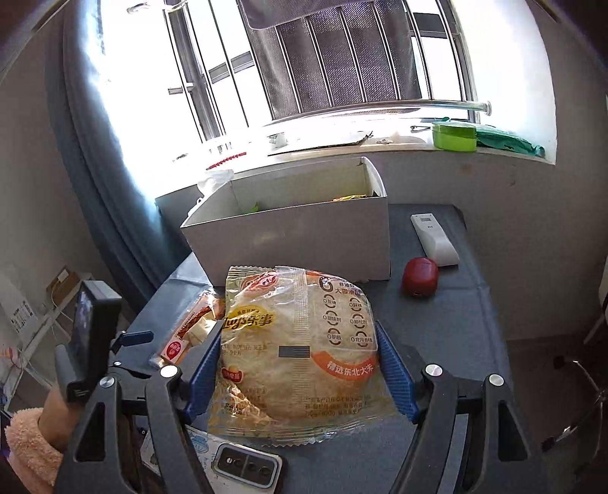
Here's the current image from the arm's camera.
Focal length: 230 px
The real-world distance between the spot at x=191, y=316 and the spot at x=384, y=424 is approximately 282 mm.
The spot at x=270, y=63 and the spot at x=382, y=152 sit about 684 mm from each other.
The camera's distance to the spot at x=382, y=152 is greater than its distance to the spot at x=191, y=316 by 100 mm.
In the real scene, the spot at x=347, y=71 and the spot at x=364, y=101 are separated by 133 mm, point to point.
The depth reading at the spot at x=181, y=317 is 333 mm.
